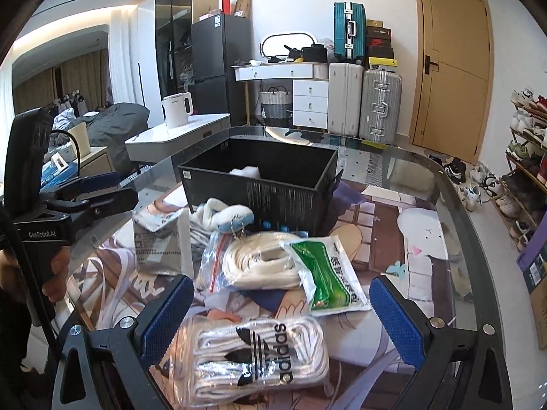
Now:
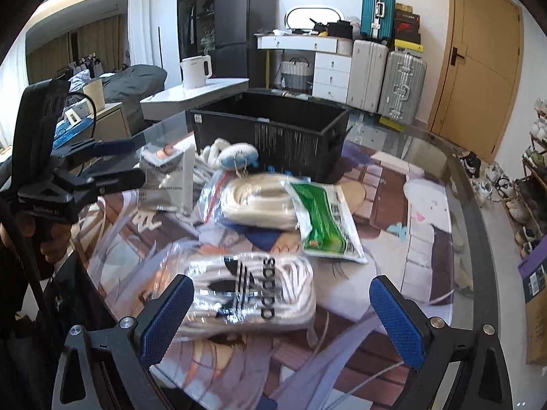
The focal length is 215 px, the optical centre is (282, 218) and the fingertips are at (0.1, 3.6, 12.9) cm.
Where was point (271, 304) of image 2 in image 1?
[288, 368]
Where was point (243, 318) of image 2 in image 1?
[263, 382]
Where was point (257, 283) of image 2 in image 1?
[272, 349]
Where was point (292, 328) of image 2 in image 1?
[310, 385]
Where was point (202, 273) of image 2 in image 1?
[216, 343]
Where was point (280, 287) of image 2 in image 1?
[294, 350]
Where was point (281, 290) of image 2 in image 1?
[295, 353]
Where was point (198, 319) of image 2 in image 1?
[220, 387]
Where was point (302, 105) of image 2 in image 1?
[290, 149]
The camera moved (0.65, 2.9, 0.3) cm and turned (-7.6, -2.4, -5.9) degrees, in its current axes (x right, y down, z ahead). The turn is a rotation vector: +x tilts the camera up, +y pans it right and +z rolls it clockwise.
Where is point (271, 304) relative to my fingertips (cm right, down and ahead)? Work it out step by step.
Same point in image 1: (288, 368)
Lens distortion: too large to triangulate
Estimated depth ≈ 12.3 cm
Right of the camera ≈ -0.7 cm
Down from the camera ≈ 5.3 cm
From the fingertips = (right, down, depth) - fingertips = (-0.7, 5.3, 12.3) - (0.1, 3.6, 12.9) = (-0.8, 1.7, -0.6) cm
Would the fingertips close on that exact spot? maybe
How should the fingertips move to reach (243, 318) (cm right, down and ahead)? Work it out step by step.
Same point in image 1: (263, 382)
Lens distortion: too large to triangulate
Estimated depth ≈ 11.7 cm
Right of the camera ≈ -2.3 cm
Down from the camera ≈ 6.0 cm
From the fingertips = (right, down, depth) - fingertips = (-2.3, 6.0, 11.7) - (0.1, 3.6, 12.9) = (-2.4, 2.4, -1.2) cm
Would the fingertips close on that exact spot? no
